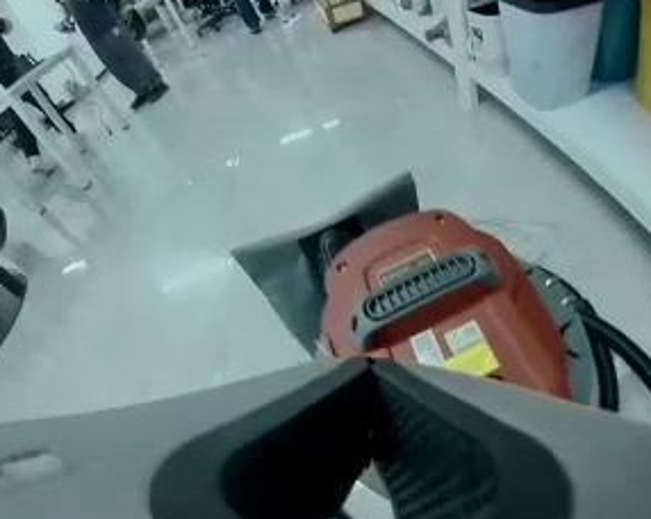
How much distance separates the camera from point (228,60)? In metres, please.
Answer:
2.587 m.
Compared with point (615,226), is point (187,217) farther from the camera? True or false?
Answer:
True.
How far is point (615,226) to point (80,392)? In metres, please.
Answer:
1.596 m.
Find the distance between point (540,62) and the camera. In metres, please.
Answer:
0.600 m.
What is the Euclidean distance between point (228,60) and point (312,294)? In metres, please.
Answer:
2.820 m.
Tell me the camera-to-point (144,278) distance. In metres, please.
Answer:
1.219 m.
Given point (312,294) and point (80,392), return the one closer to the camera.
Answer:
Point (312,294).
